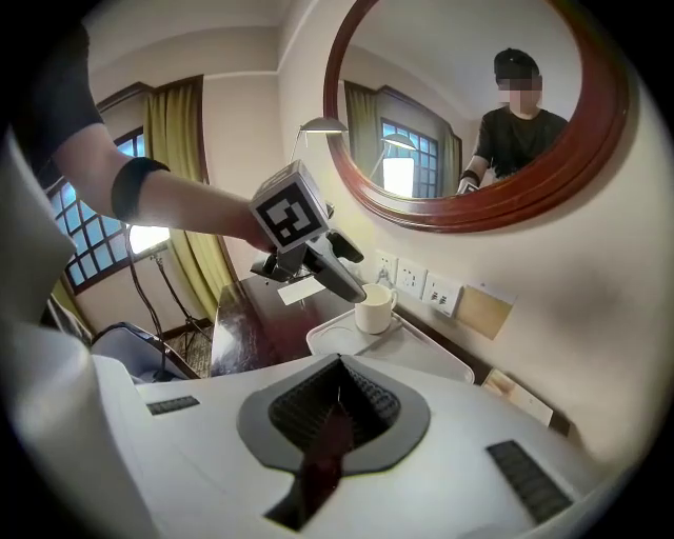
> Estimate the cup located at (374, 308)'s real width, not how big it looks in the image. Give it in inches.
3.3 in
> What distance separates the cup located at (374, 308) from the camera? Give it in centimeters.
32.1 cm
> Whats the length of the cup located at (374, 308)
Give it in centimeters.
11.6 cm
